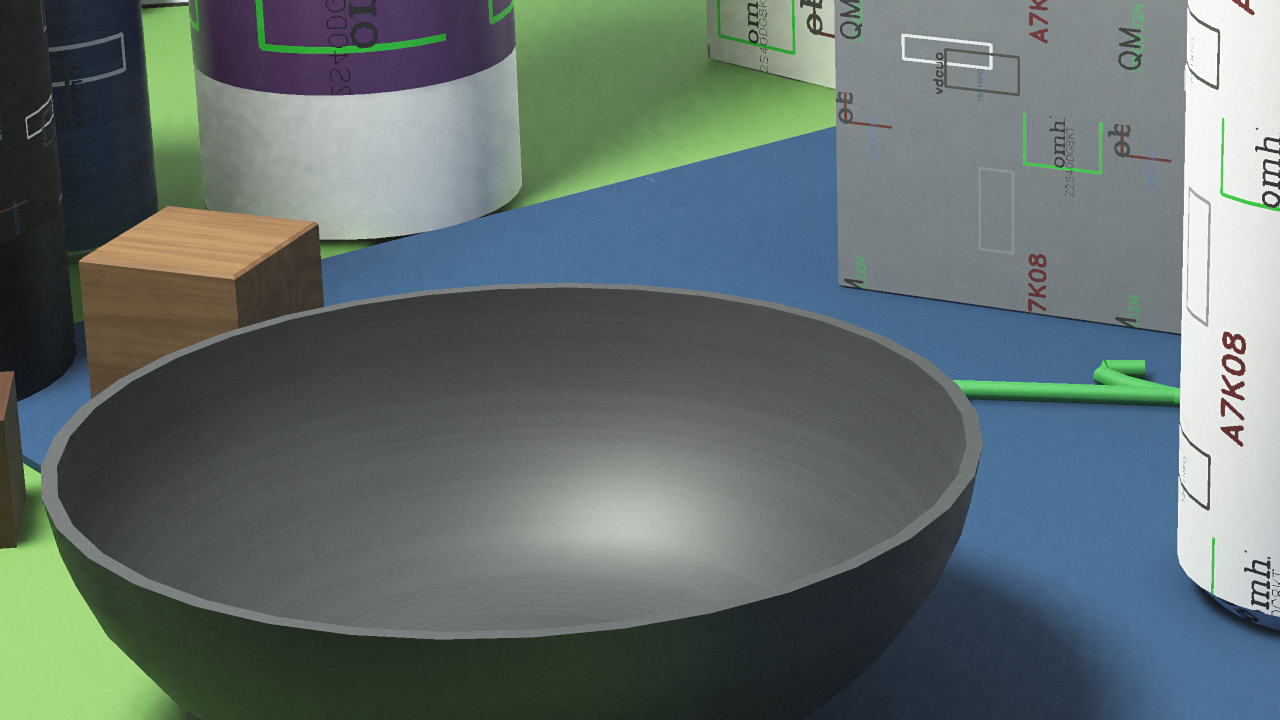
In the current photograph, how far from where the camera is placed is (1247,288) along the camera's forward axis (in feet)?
2.348

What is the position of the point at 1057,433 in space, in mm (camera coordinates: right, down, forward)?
(95, 17, 844)

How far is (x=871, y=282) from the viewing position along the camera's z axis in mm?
935

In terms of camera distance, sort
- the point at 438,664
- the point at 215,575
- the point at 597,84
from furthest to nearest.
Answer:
the point at 597,84
the point at 215,575
the point at 438,664

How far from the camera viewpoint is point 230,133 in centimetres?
99.3

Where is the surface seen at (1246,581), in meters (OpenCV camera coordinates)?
(0.120, 0.044, 0.736)

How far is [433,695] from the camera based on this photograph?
0.625m

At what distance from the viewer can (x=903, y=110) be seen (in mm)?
915

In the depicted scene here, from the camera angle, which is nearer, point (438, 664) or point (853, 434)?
point (438, 664)

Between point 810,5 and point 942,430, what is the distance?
1.341 feet

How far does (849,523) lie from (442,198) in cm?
28.1

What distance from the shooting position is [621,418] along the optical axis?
30.62 inches

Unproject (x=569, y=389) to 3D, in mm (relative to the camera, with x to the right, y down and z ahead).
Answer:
(-15, 6, 781)

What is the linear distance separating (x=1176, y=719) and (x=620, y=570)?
0.400ft

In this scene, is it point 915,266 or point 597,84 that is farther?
point 597,84

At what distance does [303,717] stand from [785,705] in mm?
85

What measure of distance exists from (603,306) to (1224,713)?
15.9cm

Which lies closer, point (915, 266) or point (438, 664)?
point (438, 664)

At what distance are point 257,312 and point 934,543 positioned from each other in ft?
0.787

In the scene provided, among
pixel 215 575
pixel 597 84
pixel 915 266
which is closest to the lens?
pixel 215 575

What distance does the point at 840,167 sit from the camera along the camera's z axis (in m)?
0.929

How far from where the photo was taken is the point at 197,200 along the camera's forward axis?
3.386 feet

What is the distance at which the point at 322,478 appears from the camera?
2.513 ft
